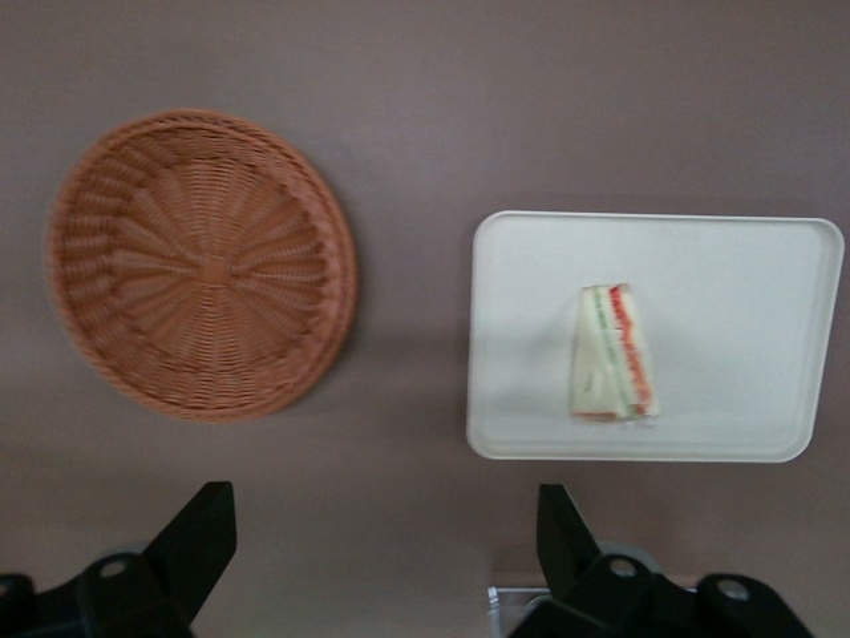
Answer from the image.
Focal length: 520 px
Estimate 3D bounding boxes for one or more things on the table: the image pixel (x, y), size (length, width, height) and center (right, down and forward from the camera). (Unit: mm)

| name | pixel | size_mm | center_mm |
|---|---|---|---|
| brown wicker basket | [197, 259] | [282, 281, 57] | [-209, -45, 507] |

